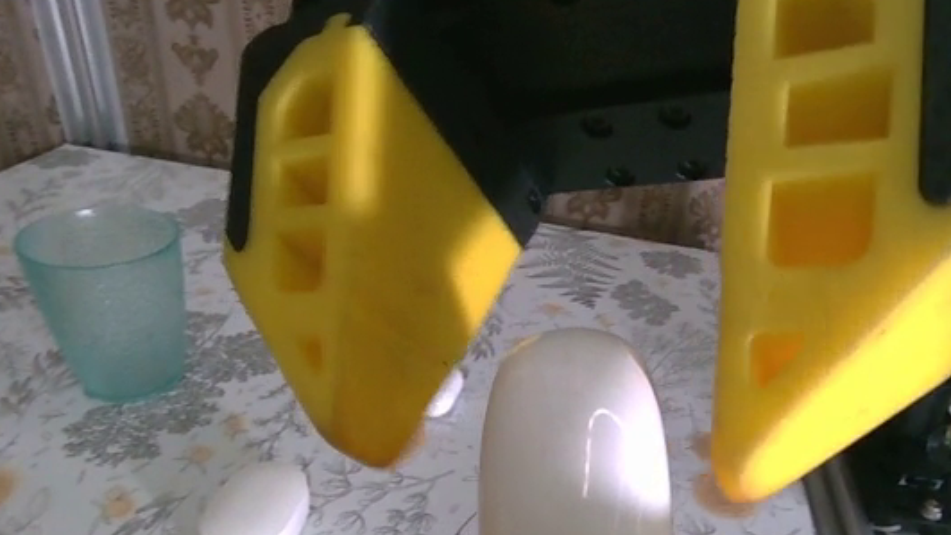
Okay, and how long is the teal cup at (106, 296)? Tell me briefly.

I'd say 11.4 cm.

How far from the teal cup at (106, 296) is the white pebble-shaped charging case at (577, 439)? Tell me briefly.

roughly 38.2 cm

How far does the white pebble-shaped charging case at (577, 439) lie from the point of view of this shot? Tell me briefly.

It's about 6.7 cm away.

